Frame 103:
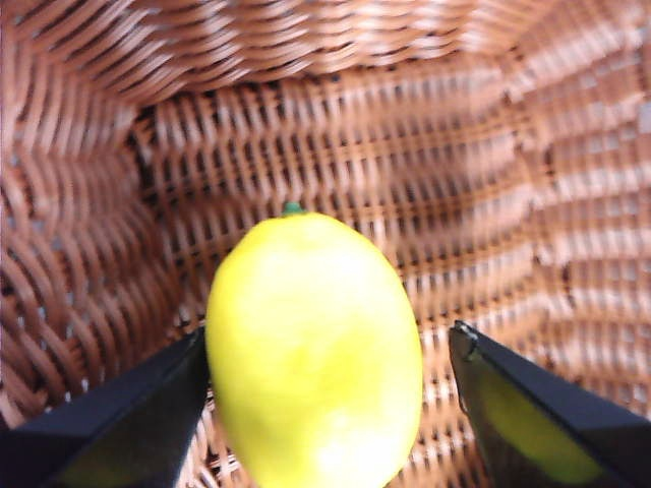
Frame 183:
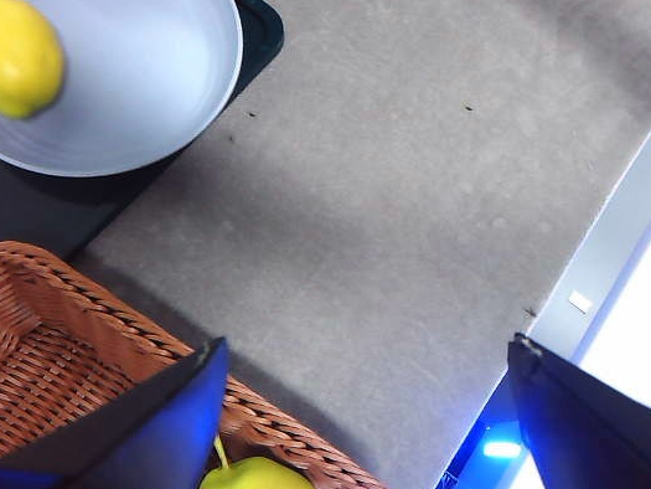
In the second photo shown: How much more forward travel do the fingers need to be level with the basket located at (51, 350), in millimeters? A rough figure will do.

196 mm in the pointing direction.

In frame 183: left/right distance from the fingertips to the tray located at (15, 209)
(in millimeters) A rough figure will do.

About 237 mm to the left, I think.

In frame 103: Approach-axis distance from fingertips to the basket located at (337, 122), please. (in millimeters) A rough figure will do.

Roughly 53 mm.

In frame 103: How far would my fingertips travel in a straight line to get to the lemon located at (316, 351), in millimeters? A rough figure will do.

That's about 27 mm.

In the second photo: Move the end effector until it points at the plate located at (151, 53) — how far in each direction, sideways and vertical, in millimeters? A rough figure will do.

That's 163 mm to the left and 55 mm up.

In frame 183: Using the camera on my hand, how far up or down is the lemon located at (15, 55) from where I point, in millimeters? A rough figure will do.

57 mm up in the wrist view.

